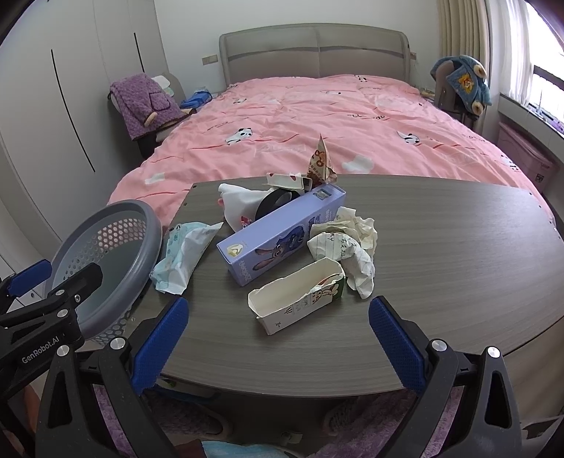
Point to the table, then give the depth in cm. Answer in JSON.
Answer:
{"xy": [443, 252], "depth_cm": 22.5}

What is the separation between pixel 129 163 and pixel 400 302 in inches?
75.09

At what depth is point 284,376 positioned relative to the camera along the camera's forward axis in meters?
0.161

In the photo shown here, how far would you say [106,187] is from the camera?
1.210 m

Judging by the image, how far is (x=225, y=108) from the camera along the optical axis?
108.2 centimetres

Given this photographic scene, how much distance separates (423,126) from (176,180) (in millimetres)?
861

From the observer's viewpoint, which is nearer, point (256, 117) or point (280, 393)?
point (280, 393)

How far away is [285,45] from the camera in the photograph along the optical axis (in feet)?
5.249

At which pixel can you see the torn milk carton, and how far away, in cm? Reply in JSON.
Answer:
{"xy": [297, 296], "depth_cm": 17.8}

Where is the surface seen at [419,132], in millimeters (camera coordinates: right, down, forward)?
(477, -338, 627)

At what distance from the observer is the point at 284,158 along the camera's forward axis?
1.849 feet

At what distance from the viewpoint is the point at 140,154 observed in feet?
5.089

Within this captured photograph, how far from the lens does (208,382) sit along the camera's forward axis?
159mm

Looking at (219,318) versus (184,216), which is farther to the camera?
(184,216)

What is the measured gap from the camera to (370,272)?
198 millimetres

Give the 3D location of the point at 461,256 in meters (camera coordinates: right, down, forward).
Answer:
(0.227, 0.033, 0.217)

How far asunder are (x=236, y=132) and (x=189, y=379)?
2.478 feet

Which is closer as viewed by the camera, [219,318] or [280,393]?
[280,393]

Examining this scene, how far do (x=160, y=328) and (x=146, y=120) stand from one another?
1.533m
